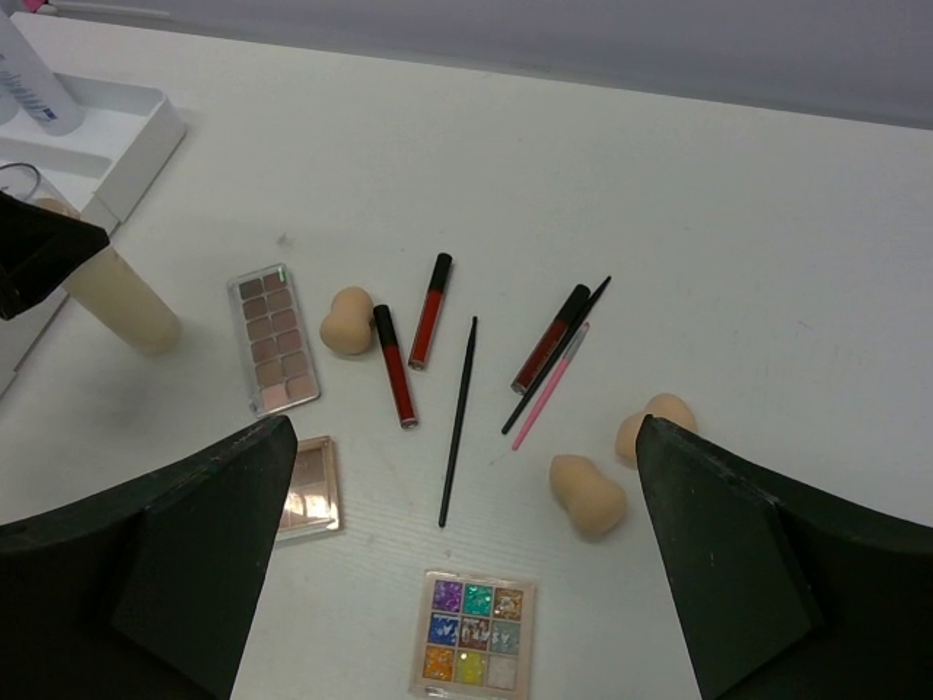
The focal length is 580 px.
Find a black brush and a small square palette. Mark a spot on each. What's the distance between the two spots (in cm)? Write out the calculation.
Black brush: at (459, 423), depth: about 41.6 cm
Small square palette: at (303, 489), depth: about 39.5 cm
Gap across the image: about 11.5 cm
Depth gap = 41.6 - 39.5 = 2.1 cm
Total distance = sqrt(gap across the image^2 + depth gap^2) = sqrt(11.5^2 + 2.1^2) = 11.7 cm
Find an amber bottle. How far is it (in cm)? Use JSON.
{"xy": [124, 299], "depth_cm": 40.5}
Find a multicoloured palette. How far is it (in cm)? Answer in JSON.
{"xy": [470, 654], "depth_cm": 34.6}
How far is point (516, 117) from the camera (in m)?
0.561
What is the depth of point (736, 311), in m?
0.447
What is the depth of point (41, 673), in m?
0.066
